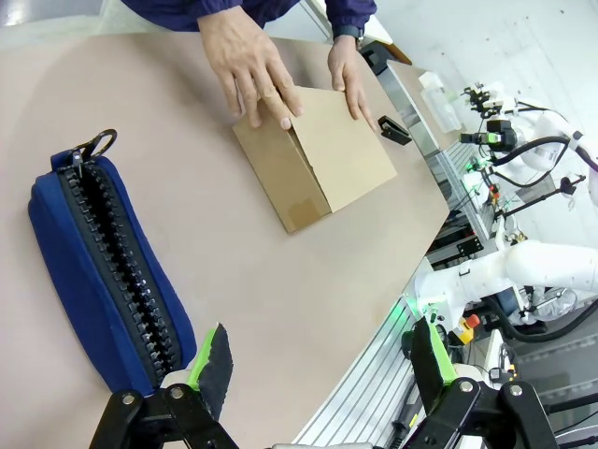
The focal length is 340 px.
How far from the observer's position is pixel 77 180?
0.723ft

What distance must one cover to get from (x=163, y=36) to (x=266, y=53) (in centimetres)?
20.9

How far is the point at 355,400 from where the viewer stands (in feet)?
2.131

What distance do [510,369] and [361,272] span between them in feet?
3.232

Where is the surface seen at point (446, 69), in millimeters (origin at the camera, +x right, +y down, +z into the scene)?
(1424, -1545, 2823)

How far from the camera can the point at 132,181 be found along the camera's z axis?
0.350 m

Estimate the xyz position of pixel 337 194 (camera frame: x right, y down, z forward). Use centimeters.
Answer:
(5.1, -4.7, 44.7)

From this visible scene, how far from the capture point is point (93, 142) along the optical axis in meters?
0.247

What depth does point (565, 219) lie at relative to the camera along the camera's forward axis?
2682 millimetres

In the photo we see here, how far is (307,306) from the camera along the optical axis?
0.467 metres

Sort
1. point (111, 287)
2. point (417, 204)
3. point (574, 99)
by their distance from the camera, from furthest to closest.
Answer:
point (574, 99), point (417, 204), point (111, 287)

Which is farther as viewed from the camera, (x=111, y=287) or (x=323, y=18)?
(x=323, y=18)

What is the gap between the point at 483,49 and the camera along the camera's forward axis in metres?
2.530

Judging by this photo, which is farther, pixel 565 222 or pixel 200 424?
pixel 565 222

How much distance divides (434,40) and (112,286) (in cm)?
346.5

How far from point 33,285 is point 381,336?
29.01 inches

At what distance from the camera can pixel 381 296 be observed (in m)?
0.593

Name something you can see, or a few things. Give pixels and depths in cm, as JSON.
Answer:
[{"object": "pencil case", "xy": [94, 271], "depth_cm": 20.7}, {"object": "box", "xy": [322, 154], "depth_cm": 45.6}]
